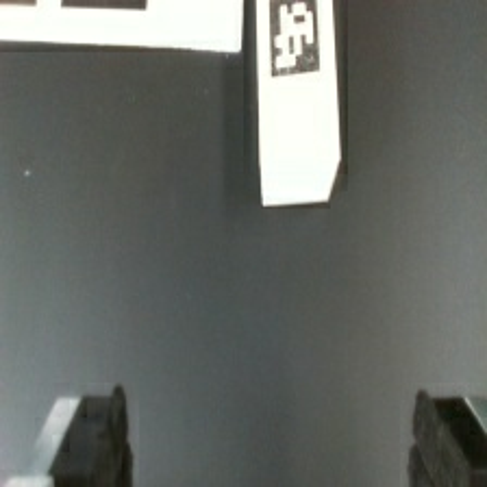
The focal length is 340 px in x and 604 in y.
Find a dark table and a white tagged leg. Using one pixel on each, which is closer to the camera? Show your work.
Dark table: at (153, 261), depth ≈ 16.1 cm
White tagged leg: at (301, 109), depth ≈ 13.3 cm
Depths: 13.3 < 16.1
Closer to the camera: white tagged leg
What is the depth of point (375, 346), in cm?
14.8
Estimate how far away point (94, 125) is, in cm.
17.2
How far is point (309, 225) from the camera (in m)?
0.157
